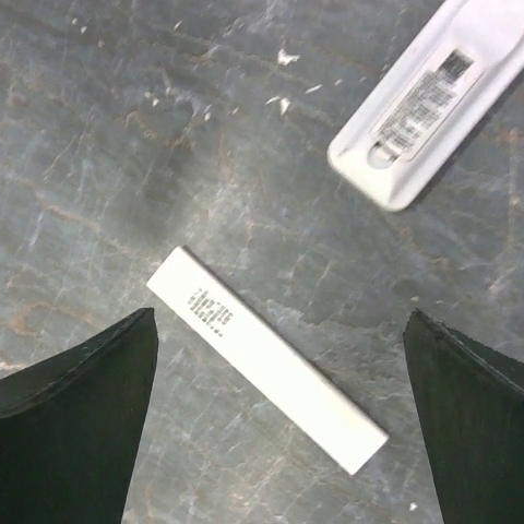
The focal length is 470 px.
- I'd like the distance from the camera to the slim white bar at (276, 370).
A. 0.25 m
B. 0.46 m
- A
